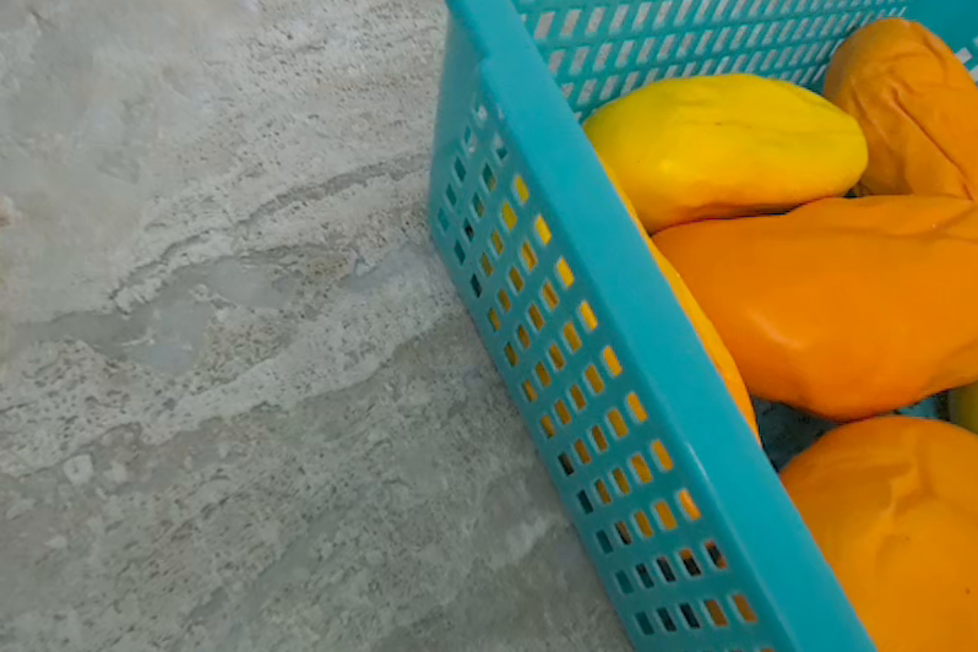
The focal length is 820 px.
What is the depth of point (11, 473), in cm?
17.9
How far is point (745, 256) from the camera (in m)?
0.257
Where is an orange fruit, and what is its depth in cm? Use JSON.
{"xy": [925, 521], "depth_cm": 21.0}
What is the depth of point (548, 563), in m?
0.226
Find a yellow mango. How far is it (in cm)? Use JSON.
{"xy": [713, 142], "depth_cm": 26.7}
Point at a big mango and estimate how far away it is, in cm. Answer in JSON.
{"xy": [868, 302], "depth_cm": 25.7}
